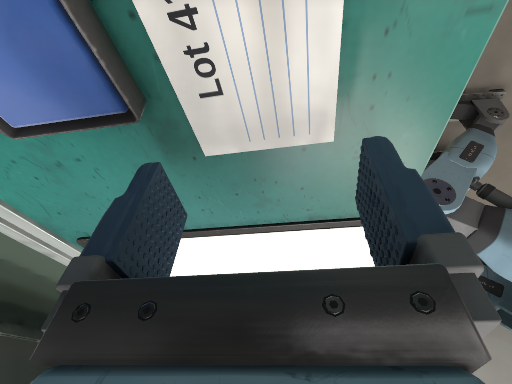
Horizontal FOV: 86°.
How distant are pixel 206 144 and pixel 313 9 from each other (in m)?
0.086

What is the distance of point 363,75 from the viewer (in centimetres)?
12.5

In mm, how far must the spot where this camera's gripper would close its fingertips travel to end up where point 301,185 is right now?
68

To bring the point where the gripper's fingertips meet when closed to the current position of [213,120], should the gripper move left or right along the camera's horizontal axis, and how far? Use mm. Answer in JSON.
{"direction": "left", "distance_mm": 25}

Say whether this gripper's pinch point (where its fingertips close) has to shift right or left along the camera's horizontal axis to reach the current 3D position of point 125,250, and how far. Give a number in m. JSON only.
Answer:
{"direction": "left", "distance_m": 0.048}

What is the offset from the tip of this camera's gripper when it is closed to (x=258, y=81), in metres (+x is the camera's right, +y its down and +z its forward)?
(-0.002, -0.046, -0.005)

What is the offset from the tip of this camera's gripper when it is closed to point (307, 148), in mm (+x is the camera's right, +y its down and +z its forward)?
(28, -21, 32)

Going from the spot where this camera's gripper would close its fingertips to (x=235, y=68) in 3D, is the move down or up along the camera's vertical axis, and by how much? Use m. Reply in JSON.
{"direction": "up", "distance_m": 0.050}

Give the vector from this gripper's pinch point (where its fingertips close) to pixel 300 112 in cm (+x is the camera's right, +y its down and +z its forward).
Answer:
(2.0, -3.6, 0.8)

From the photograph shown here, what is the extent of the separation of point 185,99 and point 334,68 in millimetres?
71

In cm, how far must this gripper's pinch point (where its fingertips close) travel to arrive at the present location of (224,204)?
8.8

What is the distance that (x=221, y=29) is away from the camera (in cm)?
10.8

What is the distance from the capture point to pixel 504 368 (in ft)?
8.491

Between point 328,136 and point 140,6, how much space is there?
0.343ft

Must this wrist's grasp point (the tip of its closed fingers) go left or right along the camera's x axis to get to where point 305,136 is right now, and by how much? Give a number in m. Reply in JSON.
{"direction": "right", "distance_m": 0.025}

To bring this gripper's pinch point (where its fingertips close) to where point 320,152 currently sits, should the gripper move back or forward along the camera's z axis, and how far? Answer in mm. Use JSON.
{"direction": "forward", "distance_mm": 35}

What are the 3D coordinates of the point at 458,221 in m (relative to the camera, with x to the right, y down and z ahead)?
(0.540, 0.079, 0.730)

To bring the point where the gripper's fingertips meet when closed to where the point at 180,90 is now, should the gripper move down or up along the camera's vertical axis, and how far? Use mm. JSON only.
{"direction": "up", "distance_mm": 43}

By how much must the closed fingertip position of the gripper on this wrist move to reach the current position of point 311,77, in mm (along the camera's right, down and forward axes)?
(22, -47, -7)

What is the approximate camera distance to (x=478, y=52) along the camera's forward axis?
0.381 ft
